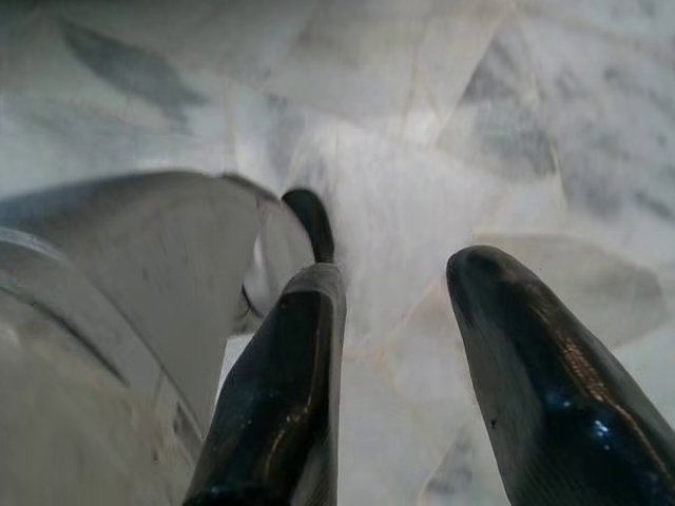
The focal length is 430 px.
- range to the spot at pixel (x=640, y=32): 631 mm.
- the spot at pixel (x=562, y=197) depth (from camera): 632 mm.
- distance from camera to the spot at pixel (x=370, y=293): 633 mm.
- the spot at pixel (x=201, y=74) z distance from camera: 600 mm.
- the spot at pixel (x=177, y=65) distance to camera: 597 mm.
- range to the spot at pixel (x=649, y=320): 649 mm.
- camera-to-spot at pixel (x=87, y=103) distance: 595 mm.
